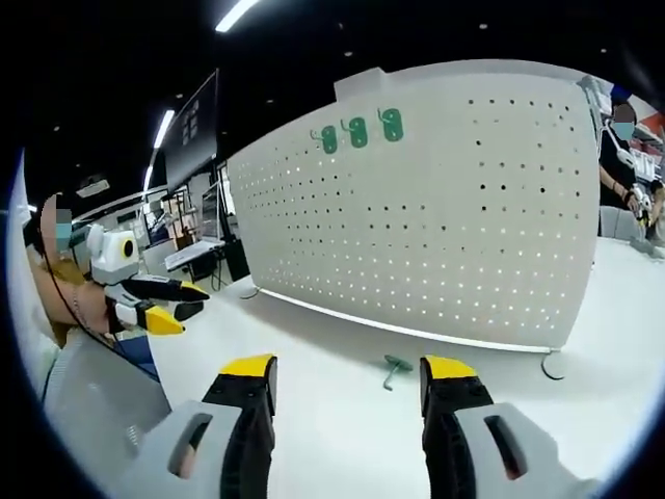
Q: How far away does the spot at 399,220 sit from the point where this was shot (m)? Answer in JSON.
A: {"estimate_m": 0.286}
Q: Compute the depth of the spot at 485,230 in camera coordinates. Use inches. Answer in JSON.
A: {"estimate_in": 8.8}
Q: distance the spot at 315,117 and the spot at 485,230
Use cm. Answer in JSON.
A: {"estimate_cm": 29.5}
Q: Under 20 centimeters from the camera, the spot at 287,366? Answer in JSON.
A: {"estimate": false}
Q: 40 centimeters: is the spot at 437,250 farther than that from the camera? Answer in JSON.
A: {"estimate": false}
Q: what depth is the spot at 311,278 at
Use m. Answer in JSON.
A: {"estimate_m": 0.430}
